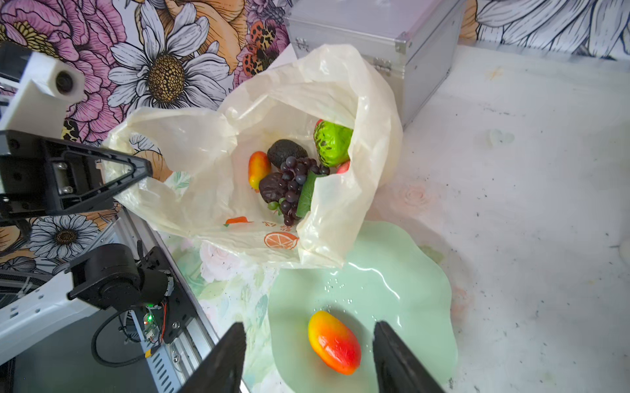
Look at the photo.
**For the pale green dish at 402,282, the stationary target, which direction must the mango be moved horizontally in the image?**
right

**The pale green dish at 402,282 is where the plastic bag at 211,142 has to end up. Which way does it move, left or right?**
right

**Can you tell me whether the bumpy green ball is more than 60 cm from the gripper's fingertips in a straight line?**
no

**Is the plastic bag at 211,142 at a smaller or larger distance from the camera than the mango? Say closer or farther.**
closer

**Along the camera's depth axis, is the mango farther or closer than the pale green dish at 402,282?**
farther

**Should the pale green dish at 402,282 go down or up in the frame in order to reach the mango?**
up

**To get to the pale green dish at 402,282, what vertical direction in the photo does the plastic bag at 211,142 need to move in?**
down

